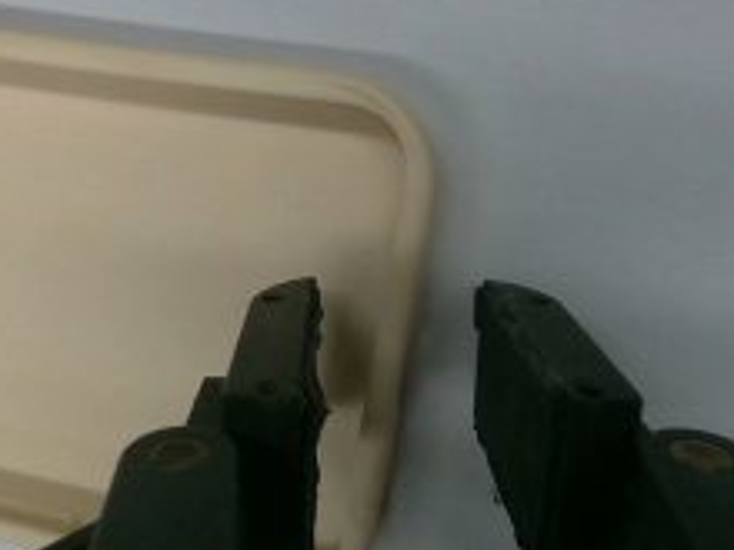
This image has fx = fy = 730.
* **the point at x=438, y=525 camera distance:** 12 centimetres
* **the point at x=732, y=138 to the point at x=438, y=525 straight line:** 7 centimetres
* **distance from the point at x=402, y=505 to the point at x=595, y=478:** 5 centimetres
* **distance from camera to the point at x=732, y=138:** 10 centimetres
